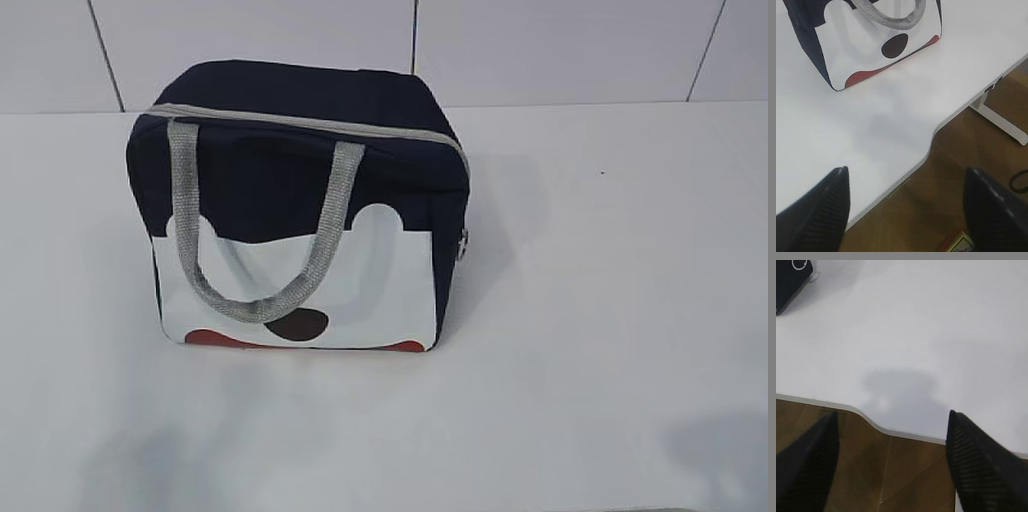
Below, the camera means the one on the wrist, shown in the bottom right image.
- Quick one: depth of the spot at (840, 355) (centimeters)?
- Estimated at 39.3 centimeters.
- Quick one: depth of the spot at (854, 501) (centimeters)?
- Estimated at 107.4 centimeters.
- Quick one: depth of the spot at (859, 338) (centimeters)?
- Estimated at 41.4 centimeters.
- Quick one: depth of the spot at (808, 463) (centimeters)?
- Estimated at 8.2 centimeters.
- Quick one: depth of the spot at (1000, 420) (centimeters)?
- Estimated at 34.8 centimeters.
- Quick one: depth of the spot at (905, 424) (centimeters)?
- Estimated at 33.8 centimeters.
